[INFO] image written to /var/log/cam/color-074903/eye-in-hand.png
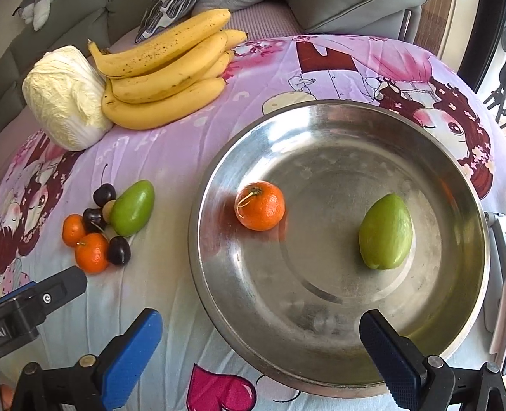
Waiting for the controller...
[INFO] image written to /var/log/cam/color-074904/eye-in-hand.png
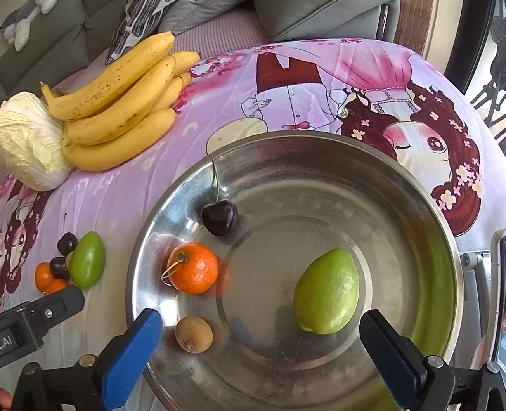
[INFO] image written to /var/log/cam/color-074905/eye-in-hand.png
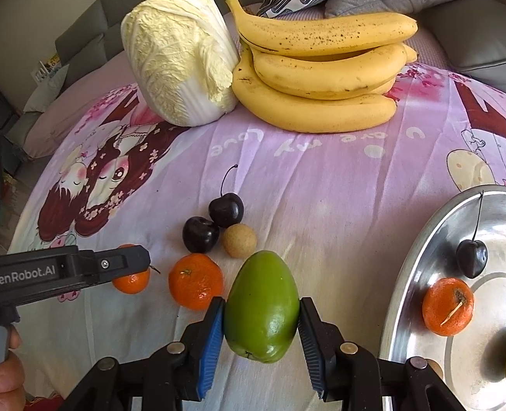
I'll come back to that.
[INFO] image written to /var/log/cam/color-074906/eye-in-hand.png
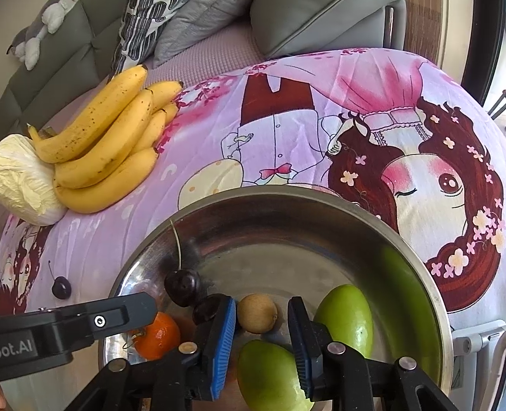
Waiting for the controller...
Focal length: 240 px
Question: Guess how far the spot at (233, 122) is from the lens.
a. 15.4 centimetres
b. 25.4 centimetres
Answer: b. 25.4 centimetres

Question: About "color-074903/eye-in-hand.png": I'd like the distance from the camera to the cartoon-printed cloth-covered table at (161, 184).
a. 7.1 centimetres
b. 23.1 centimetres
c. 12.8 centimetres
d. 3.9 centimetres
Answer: b. 23.1 centimetres

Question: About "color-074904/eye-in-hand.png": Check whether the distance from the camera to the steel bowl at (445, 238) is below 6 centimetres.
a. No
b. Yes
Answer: a. No

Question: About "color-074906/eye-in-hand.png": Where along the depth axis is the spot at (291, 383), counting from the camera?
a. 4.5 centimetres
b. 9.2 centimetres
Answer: b. 9.2 centimetres

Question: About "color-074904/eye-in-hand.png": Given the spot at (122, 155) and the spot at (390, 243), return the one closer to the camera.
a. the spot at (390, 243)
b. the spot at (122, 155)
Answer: a. the spot at (390, 243)

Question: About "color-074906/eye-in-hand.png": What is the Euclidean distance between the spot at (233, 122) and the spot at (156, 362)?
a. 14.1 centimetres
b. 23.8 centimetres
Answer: b. 23.8 centimetres

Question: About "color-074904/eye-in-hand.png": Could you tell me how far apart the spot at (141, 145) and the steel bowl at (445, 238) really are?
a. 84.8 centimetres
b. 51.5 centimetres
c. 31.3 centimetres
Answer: c. 31.3 centimetres

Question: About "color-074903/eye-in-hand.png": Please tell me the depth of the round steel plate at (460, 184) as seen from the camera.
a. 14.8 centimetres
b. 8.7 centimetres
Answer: a. 14.8 centimetres

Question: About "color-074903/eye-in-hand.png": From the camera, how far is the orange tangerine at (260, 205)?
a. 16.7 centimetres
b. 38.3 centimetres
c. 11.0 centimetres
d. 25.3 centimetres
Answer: a. 16.7 centimetres

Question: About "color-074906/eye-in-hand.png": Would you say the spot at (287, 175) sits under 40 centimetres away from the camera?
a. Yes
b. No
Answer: a. Yes

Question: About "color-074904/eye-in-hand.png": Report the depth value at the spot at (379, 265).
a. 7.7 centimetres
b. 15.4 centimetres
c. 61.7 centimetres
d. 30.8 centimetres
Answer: b. 15.4 centimetres

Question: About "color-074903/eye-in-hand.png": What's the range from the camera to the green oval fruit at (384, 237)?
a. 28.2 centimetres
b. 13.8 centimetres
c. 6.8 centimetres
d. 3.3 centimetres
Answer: b. 13.8 centimetres

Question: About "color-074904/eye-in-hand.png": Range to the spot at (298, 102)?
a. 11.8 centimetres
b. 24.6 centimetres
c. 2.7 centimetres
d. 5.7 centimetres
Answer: b. 24.6 centimetres

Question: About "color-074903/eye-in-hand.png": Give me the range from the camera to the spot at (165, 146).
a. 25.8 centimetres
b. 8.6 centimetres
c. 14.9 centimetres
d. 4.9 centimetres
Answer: a. 25.8 centimetres

